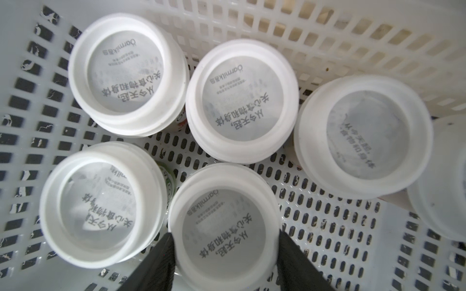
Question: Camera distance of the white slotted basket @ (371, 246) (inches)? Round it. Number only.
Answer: 6

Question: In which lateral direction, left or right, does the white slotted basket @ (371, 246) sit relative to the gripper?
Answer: right

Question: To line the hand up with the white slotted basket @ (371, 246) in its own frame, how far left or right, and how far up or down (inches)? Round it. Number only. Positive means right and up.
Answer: 6, -3

